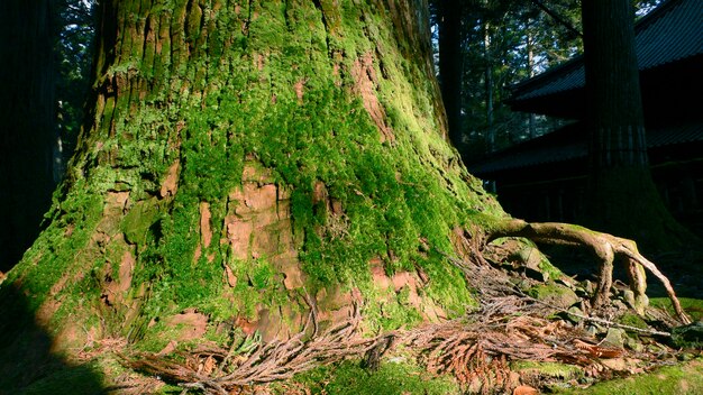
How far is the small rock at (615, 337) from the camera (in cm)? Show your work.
Edges: (604, 337), (625, 341)
Real span ≈ 7.7 cm
Apparent span = √((625 − 604)² + (341 − 337)²) = 21 px
Focal length ≈ 500 px
Depth = focal length × real span / apparent span = 500 × 7.7 / 21 = 183.3 cm
